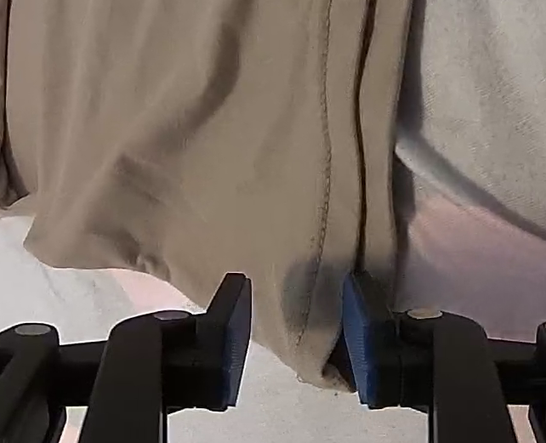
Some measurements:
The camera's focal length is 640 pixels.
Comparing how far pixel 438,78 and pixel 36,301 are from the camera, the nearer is pixel 438,78.
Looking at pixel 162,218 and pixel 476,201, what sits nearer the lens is pixel 476,201.
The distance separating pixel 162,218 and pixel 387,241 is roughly 0.08 m.
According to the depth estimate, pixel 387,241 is 0.14 m from the camera.
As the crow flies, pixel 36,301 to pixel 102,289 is 0.07 m.
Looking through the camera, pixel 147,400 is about 0.08 m away.
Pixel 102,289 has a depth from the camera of 0.24 m.
